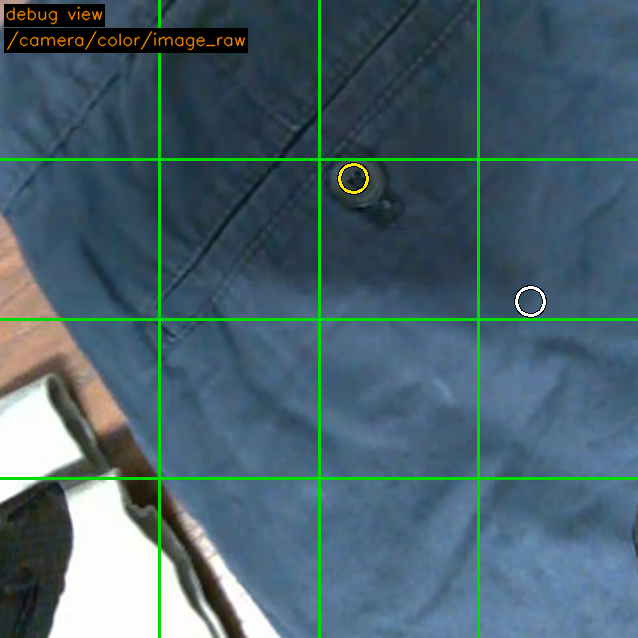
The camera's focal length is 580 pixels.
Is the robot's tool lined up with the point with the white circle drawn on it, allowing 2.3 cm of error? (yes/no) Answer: No.
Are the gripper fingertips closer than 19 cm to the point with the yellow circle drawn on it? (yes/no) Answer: Yes.
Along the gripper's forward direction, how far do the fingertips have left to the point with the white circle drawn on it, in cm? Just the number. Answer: 7.7
